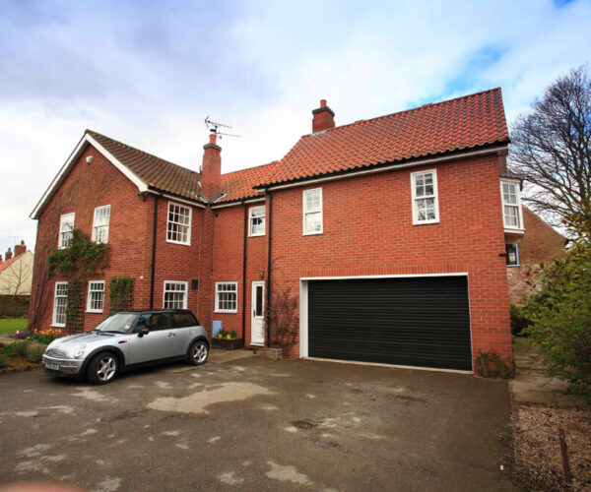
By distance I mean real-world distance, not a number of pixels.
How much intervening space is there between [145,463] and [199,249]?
11.2 metres

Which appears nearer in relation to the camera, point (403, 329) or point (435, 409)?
point (435, 409)

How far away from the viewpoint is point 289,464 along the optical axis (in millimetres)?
3979

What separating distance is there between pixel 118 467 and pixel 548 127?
23.6 metres

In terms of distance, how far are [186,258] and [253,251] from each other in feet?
9.39

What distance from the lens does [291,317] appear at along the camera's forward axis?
1120 cm

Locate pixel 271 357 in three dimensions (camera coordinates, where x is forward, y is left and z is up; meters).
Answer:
(11.05, 0.79, -3.67)

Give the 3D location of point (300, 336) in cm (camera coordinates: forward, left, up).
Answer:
(1103, -18, -295)

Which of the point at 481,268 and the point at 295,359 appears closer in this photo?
the point at 481,268

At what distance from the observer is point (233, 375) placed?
8.67m

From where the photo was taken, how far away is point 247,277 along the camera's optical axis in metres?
13.4

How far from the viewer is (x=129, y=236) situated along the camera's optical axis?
12859mm

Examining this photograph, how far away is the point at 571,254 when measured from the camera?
488 centimetres

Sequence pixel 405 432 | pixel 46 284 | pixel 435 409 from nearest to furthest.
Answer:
pixel 405 432, pixel 435 409, pixel 46 284

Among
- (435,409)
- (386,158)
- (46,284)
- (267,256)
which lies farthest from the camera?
(46,284)

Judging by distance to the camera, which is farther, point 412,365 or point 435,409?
point 412,365

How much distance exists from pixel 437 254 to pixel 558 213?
14496 millimetres

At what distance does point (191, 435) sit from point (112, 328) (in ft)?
16.1

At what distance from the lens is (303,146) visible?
13.8m

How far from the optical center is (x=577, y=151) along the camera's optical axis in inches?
699

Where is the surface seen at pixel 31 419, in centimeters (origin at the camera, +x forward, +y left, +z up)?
(534, 419, -276)

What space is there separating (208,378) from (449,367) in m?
6.26

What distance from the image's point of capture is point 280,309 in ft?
37.5
